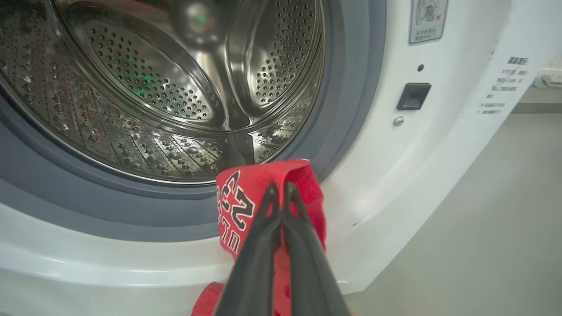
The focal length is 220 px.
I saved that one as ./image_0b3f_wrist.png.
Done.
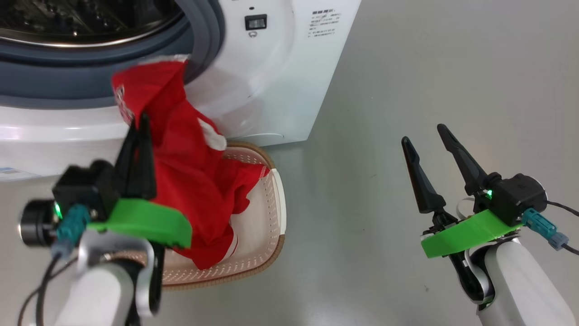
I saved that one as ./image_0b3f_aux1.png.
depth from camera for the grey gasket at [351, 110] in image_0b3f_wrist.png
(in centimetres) Roughly 17 cm from the viewpoint.
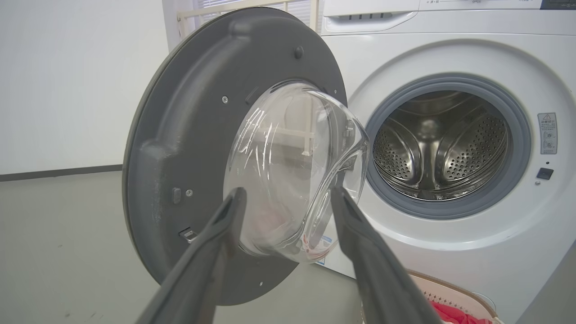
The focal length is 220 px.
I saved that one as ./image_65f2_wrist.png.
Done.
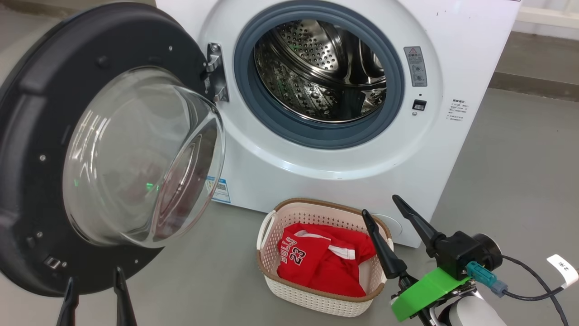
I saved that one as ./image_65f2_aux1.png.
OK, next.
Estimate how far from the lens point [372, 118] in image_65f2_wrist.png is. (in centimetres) I'd estimate 56 cm.
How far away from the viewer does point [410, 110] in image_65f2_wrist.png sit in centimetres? The depth is 82 cm.
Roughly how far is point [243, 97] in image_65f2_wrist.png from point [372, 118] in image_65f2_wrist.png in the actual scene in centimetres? Around 40 cm, point to point.
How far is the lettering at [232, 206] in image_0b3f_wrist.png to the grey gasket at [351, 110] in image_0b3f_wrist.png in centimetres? About 12 cm apart.
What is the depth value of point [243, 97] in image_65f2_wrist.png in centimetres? I'd say 26 cm.
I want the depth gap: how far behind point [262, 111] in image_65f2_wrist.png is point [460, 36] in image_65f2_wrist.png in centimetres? 13 cm behind.
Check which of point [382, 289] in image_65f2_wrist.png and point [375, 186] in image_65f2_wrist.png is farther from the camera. Point [375, 186] in image_65f2_wrist.png is further.
